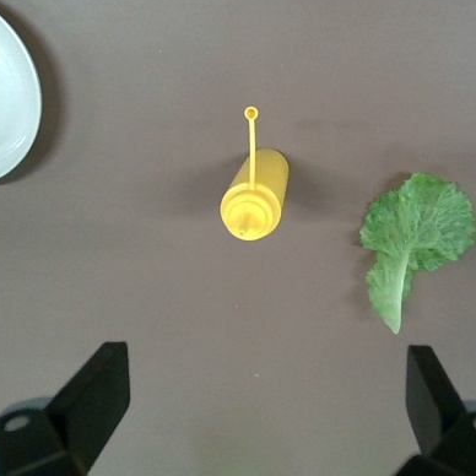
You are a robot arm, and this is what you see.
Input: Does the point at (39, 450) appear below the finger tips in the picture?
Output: yes
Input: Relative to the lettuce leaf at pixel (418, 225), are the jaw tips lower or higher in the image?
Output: lower
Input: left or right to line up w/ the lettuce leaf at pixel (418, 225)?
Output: right
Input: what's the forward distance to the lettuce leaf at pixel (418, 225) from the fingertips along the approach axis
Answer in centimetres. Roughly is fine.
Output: about 34cm
